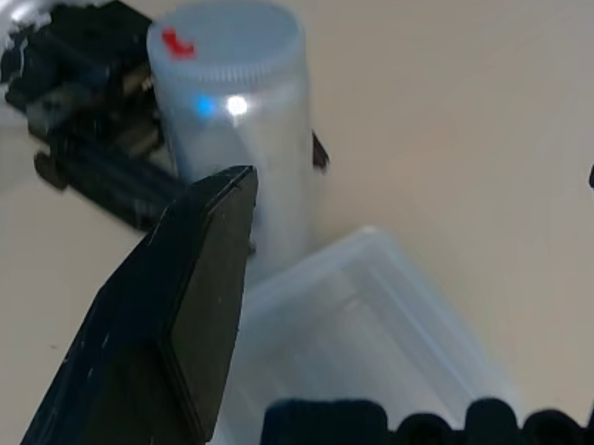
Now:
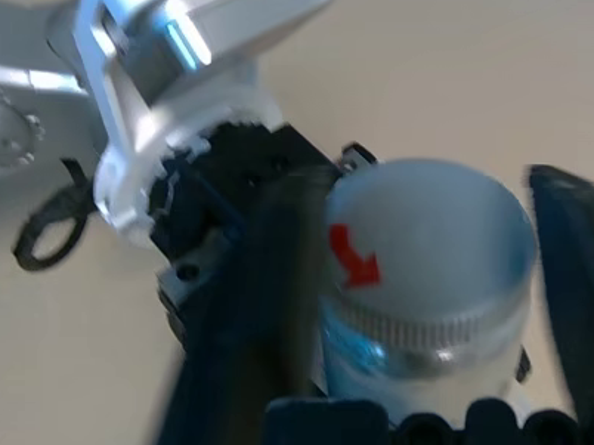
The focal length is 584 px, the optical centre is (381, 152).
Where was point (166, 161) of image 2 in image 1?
[13, 35]
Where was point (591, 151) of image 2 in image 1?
[506, 57]
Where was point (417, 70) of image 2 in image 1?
out of view
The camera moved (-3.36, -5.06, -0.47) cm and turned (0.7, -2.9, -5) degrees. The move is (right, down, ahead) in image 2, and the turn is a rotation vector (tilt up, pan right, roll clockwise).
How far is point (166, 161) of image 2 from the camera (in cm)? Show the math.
Same point in image 1: (13, 35)
Lens distortion: small
With the camera's turn undone = (13, 35) rotated by (-0.7, 2.9, 5) degrees = (65, 16)
Shift in y = 16 - 161 = -145 px
Pixels from centre = 16 - 152 = -136 px
Depth = (focal length * move down - pixels from centre * move ahead) / shift = (584 * (-5.06) - (-136) * (-0.47)) / (-145) = (-2955.04 - 63.92) / (-145) = -3018.96 / (-145) = 20.8 cm
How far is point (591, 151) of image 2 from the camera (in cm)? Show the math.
Same point in image 1: (506, 57)
Lens distortion: small
With the camera's turn undone = (506, 57) rotated by (-0.7, 2.9, 5) degrees = (545, 76)
Shift in y = 76 - 151 = -75 px
Pixels from centre = 76 - 152 = -76 px
Depth = (focal length * move down - pixels from centre * move ahead) / shift = (584 * (-5.06) - (-76) * (-0.47)) / (-75) = (-2955.04 - 35.72) / (-75) = -2990.76 / (-75) = 39.9 cm
